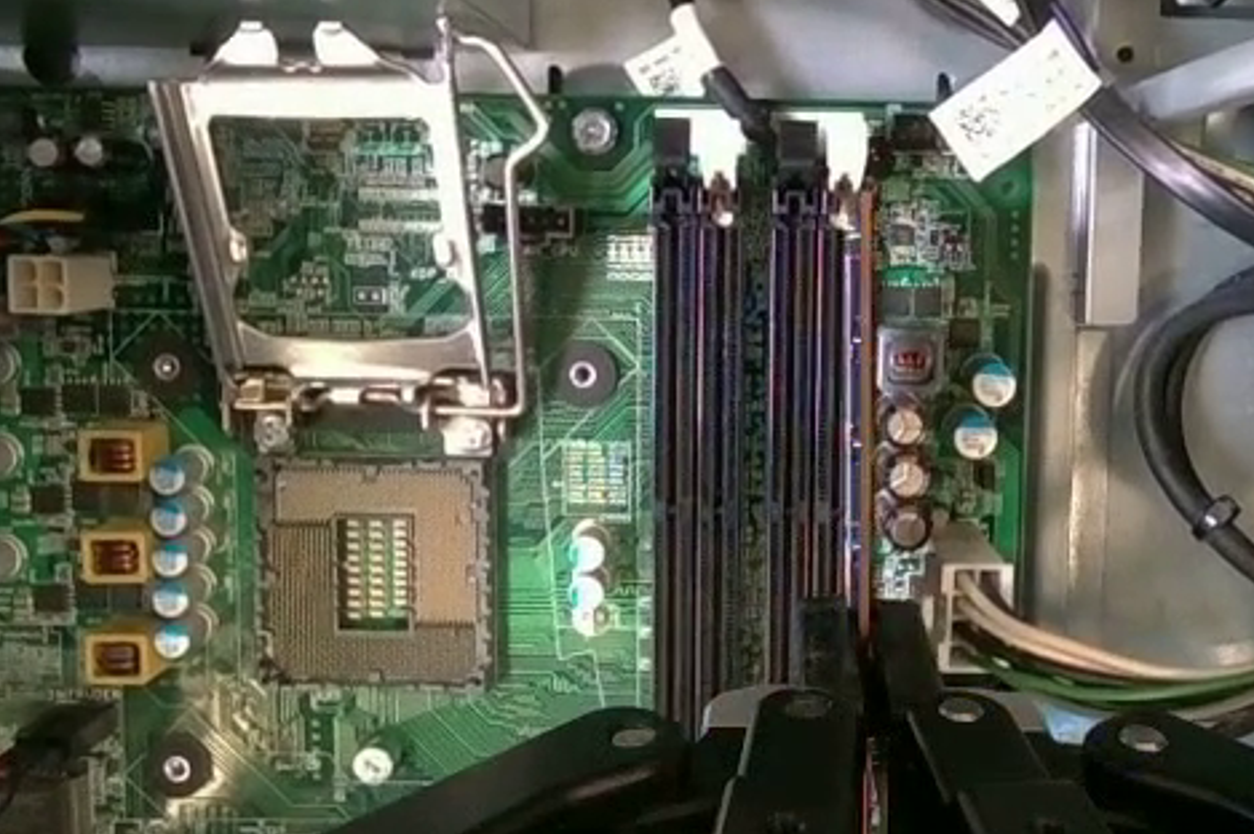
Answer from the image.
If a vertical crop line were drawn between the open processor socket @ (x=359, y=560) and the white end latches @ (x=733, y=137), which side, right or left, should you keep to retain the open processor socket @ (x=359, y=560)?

left

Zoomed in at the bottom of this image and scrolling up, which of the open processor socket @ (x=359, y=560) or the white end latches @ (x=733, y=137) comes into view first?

the open processor socket

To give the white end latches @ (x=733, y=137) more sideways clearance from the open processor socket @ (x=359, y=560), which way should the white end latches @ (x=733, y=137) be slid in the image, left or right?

right

